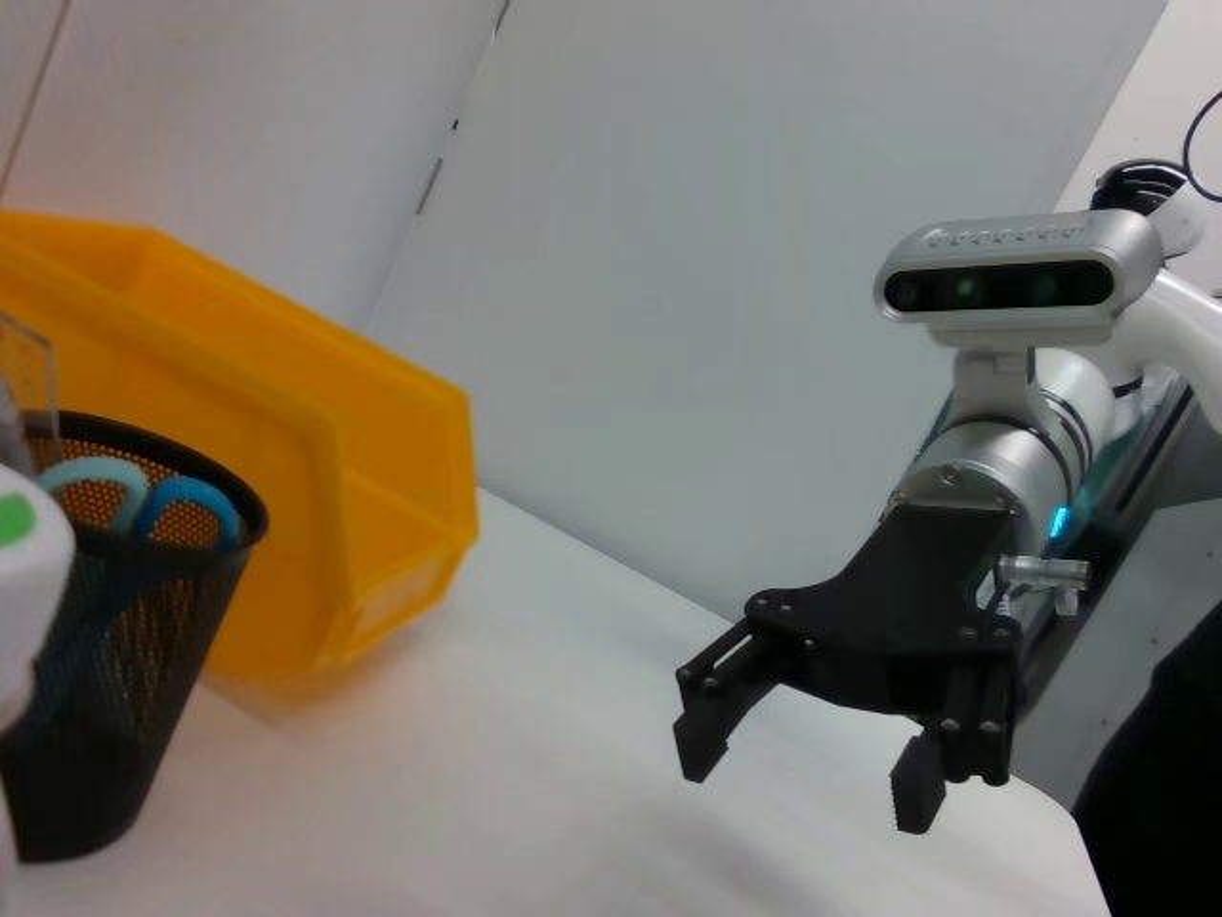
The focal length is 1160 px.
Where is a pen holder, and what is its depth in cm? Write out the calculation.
Location: (96, 709)
Edge pixels: (117, 839), (151, 432)
Apparent size = √((151 − 117)² + (839 − 432)²) = 408 px
Physical size ≈ 12.3 cm
Distance from the camera = focal length × physical size / apparent size = 1160 × 12.3 / 408 = 35.0 cm
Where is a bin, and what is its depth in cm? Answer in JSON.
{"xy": [308, 497], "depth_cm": 42.9}
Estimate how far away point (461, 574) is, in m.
0.685
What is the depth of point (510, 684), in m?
0.573
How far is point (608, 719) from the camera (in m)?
0.587
